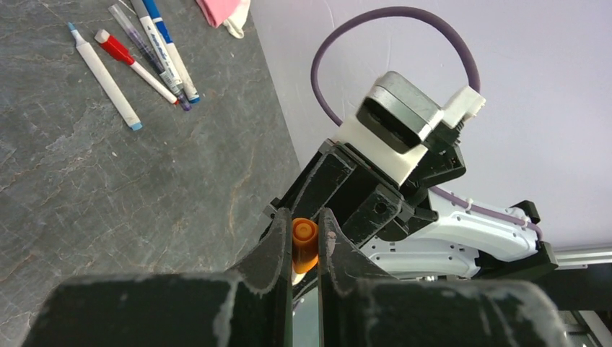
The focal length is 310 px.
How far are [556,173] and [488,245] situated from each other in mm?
416

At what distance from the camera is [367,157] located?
219mm

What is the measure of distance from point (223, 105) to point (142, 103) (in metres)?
0.166

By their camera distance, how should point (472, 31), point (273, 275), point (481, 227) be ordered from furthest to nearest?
point (472, 31), point (481, 227), point (273, 275)

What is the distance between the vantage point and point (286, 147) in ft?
2.365

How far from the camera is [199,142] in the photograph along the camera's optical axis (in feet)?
1.453

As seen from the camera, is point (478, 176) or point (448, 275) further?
point (478, 176)

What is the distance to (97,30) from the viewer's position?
12.73 inches

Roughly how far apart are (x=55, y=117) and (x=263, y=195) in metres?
0.352

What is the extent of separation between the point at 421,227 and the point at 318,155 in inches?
7.40

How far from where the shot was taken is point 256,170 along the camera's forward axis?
1.893 ft

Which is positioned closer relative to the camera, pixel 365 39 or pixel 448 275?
pixel 448 275

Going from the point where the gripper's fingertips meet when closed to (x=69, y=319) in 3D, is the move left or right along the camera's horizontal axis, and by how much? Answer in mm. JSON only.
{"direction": "left", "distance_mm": 22}

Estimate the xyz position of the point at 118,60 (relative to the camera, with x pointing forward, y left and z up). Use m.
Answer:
(0.340, 0.212, 0.125)

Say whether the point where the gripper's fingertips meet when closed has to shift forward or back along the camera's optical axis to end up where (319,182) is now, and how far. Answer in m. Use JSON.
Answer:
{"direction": "forward", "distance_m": 0.055}

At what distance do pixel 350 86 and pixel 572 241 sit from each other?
62.9 cm

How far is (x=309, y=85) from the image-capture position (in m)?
0.738

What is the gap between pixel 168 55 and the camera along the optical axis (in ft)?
1.308

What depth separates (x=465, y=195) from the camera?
29.11 inches

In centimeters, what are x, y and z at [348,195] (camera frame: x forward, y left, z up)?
(21.6, -2.6, -1.5)

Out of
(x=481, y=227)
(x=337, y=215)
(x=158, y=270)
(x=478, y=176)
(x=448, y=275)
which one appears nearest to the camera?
(x=337, y=215)

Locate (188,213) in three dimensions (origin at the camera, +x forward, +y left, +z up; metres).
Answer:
(0.395, 0.156, -0.050)

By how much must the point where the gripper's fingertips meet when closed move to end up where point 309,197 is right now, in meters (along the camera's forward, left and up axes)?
(0.057, -0.001, 0.003)

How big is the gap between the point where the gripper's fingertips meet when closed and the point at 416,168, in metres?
0.158

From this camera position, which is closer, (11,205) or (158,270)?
(11,205)

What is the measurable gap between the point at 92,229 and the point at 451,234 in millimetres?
386

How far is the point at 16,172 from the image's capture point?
0.237 m
